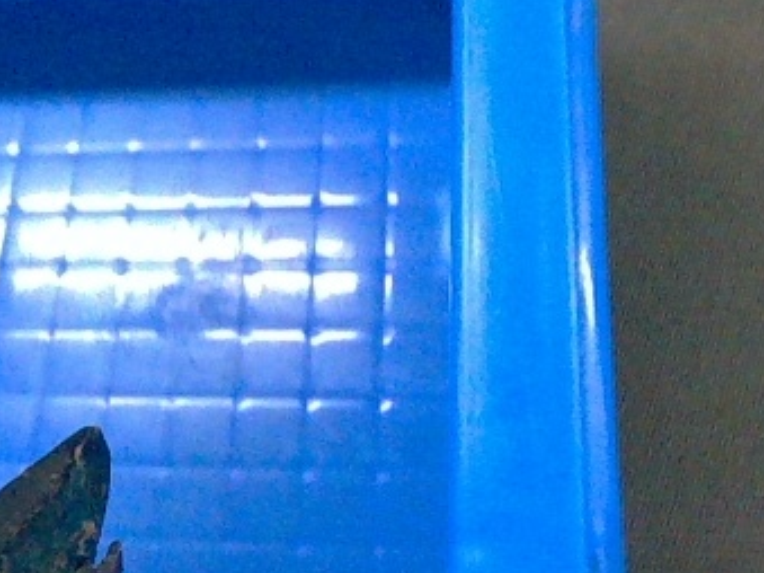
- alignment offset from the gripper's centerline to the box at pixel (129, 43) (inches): 4.2 left; 1.1 down
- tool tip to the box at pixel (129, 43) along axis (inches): 9.3
